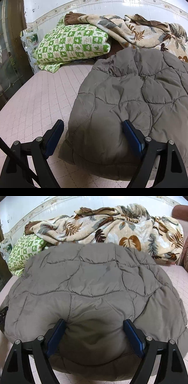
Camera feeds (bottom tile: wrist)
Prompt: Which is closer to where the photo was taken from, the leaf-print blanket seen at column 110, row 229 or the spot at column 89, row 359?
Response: I'd say the spot at column 89, row 359.

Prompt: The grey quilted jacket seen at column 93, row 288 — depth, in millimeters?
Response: The depth is 139mm.

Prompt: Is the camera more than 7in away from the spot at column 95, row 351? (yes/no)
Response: no

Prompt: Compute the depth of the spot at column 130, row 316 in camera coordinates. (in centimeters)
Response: About 10.9cm.

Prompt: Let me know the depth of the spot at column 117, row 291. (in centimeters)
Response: That's 13.5cm.

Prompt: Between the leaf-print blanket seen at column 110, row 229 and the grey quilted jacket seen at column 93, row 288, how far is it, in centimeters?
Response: The distance is about 38.7cm.

